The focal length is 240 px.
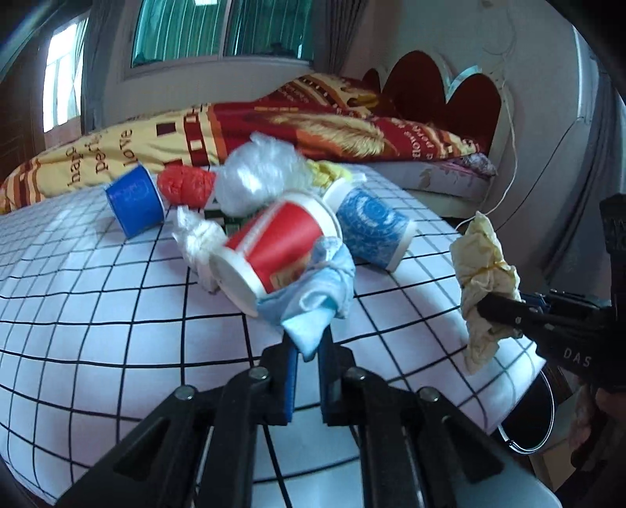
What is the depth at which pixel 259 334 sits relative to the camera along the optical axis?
0.519 feet

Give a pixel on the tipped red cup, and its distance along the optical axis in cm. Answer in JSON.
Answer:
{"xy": [270, 250], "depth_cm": 14.7}

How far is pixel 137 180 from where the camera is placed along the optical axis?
0.195 m

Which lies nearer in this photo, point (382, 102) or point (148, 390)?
point (148, 390)

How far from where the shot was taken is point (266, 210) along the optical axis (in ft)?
0.542

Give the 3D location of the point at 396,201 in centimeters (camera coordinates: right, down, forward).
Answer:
(15.1, -10.8, 36.9)

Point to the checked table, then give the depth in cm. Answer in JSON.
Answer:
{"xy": [117, 313], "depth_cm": 14.9}

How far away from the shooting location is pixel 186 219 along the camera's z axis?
0.187 metres

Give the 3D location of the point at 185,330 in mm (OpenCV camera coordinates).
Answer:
(-86, 45, 152)

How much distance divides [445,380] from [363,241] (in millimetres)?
131

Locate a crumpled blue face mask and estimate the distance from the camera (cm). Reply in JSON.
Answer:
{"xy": [313, 309], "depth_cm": 10.2}

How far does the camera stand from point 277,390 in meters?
0.072

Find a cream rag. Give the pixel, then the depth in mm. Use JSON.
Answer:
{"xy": [485, 281], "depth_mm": 141}

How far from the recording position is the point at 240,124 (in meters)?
0.455

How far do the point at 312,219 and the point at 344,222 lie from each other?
4.6cm

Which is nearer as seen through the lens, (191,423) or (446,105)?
(191,423)

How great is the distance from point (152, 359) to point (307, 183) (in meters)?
0.181

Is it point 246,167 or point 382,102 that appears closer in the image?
point 246,167

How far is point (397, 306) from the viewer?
18.9 centimetres

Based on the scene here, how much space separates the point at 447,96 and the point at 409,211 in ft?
3.646

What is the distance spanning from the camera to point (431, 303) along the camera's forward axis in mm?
194

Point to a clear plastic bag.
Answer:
(258, 176)
